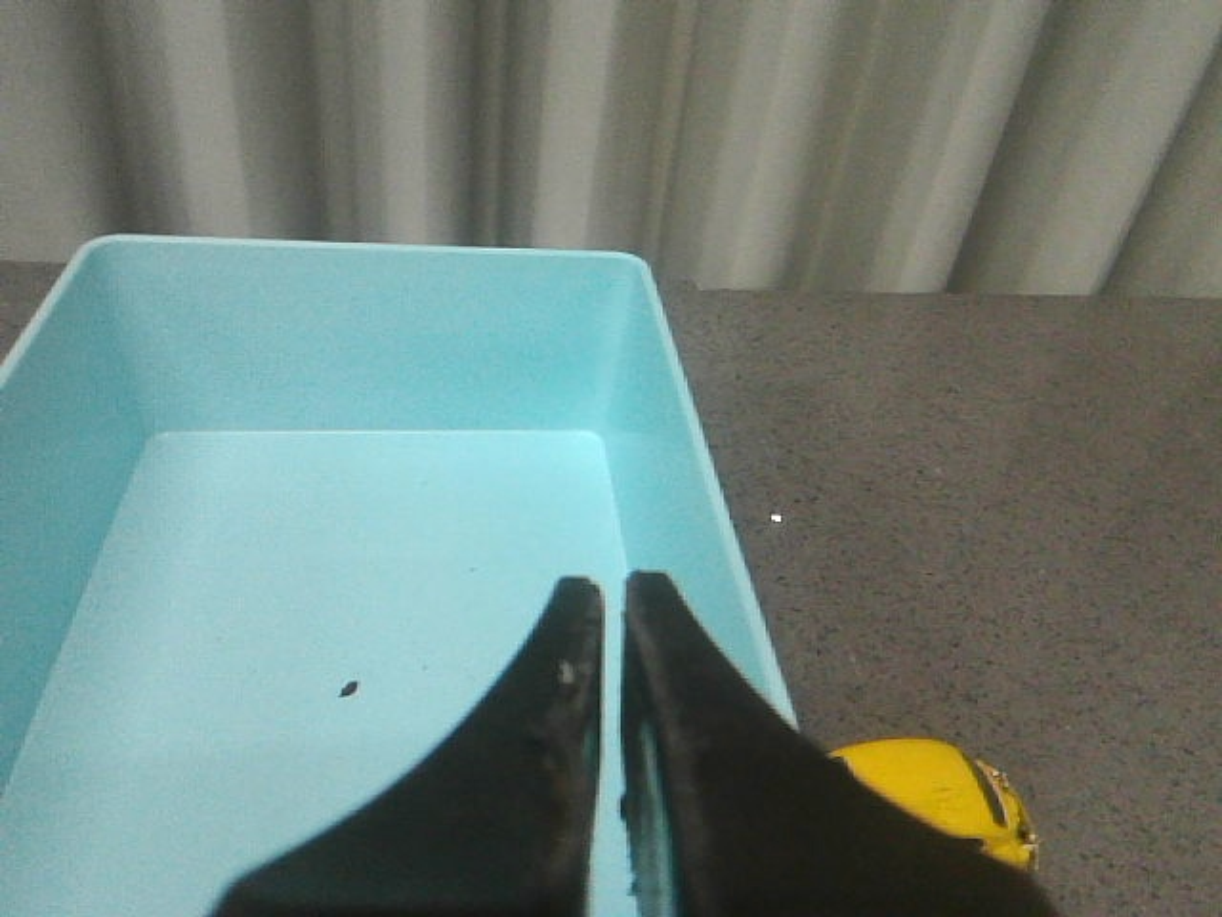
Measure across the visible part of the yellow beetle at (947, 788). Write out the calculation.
Actual size ≈ 6.5 cm
Edge pixels: (860, 743), (1033, 832)
Size in pixels = sqrt((1033 - 860)^2 + (832 - 743)^2) = 195 px
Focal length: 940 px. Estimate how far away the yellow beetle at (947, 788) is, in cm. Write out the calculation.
Distance from the camera = focal length * actual size / size in pixels = 940 * 6.5 / 195 = 31.3 cm
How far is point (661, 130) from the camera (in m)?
0.581
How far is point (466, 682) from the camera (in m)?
0.358
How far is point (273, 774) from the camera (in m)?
0.320
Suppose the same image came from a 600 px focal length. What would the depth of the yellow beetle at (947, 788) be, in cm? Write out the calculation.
Distance from the camera = focal length * actual size / size in pixels = 600 * 6.5 / 195 = 20.0 cm
